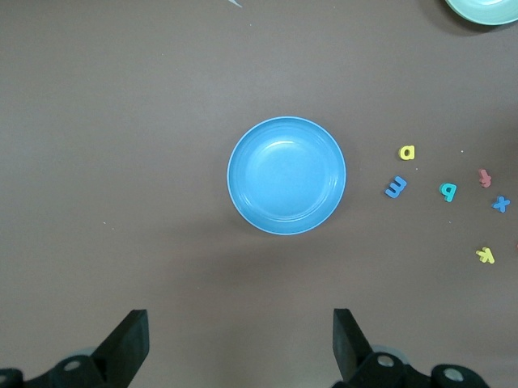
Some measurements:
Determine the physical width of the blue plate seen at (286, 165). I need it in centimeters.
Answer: about 19.5cm
